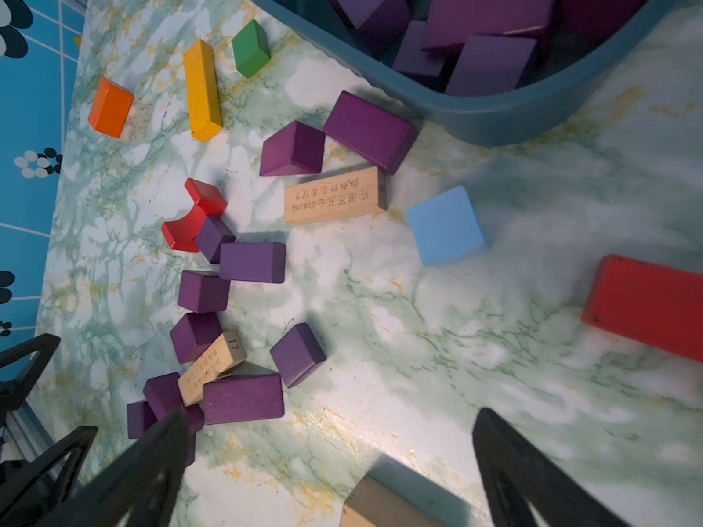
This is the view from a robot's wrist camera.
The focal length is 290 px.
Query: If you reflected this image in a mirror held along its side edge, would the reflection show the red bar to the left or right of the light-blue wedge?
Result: left
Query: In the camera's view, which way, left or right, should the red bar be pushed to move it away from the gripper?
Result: right
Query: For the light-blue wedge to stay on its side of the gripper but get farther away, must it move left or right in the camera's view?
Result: right
